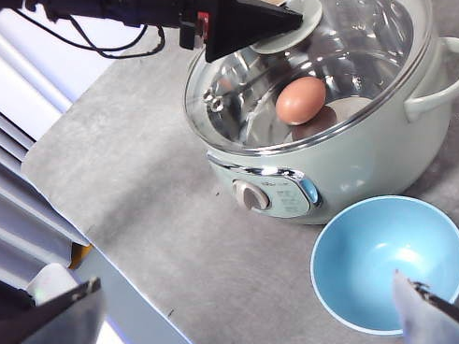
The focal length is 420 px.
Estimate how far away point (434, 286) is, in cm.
34.0
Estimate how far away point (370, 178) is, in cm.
36.3
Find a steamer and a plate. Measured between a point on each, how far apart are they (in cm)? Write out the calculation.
Steamer: pixel (357, 172), depth ≈ 35.5 cm
Plate: pixel (326, 265), depth ≈ 37.8 cm
Difference in the image plane ≈ 8.5 cm
Depth difference = 37.8 - 35.5 = 2.3 cm
Straight-line distance = √(difference in the image plane² + depth difference²) = √(8.5² + 2.3²) = 8.8 cm
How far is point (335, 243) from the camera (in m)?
0.381
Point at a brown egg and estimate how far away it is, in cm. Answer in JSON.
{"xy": [301, 100], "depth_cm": 43.6}
